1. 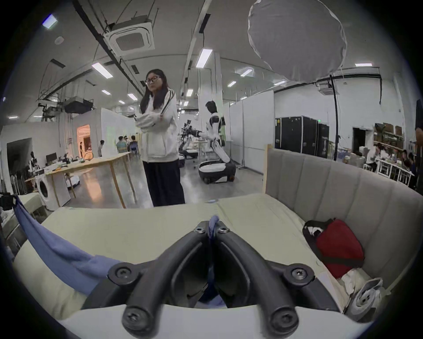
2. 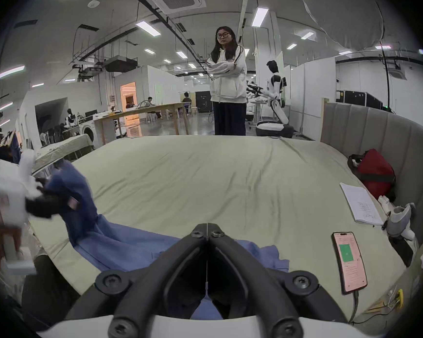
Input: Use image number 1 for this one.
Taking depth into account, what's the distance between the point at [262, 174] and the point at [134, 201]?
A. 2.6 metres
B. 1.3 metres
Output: A.
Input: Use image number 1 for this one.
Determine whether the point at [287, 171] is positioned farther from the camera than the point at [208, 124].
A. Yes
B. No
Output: B.
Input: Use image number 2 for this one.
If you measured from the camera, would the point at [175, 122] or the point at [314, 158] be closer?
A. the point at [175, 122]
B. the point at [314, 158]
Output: B.
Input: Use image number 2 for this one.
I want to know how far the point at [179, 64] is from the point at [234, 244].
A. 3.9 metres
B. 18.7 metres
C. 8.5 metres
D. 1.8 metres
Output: C.
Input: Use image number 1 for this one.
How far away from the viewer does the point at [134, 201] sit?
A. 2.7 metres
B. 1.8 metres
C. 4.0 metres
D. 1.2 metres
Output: B.
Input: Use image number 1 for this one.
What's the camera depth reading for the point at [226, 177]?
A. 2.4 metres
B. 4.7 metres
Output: A.
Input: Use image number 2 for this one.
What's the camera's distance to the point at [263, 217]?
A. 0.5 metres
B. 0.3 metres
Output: B.
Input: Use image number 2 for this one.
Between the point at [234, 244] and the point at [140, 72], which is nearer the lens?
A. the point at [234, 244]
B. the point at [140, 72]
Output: A.
